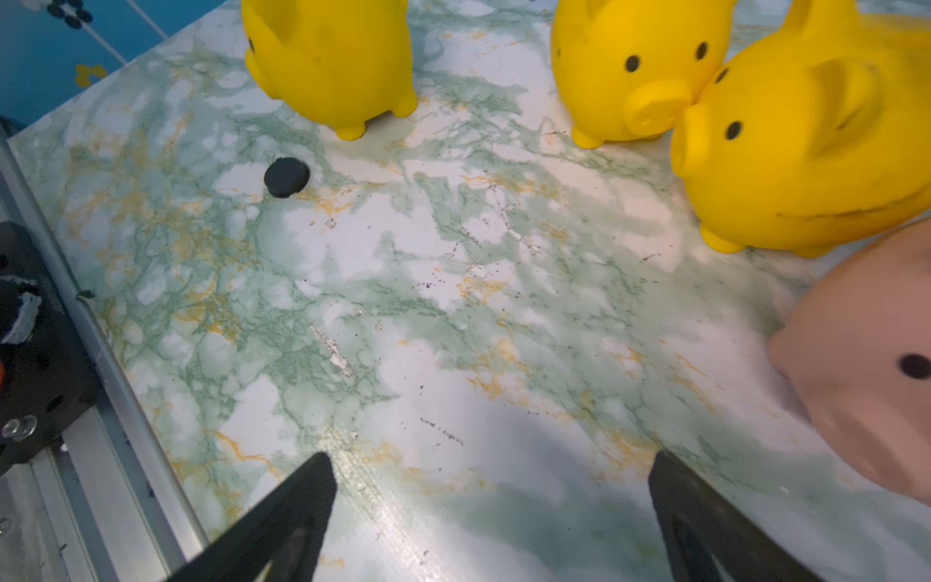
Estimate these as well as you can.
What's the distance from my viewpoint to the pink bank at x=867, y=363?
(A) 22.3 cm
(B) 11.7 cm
B
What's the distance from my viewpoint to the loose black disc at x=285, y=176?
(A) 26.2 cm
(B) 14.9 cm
A
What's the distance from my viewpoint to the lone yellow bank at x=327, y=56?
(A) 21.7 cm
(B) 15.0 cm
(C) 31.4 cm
A
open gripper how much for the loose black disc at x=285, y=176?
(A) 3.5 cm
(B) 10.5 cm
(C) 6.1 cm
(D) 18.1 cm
A
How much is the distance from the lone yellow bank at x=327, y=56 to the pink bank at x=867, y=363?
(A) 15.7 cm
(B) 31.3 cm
B
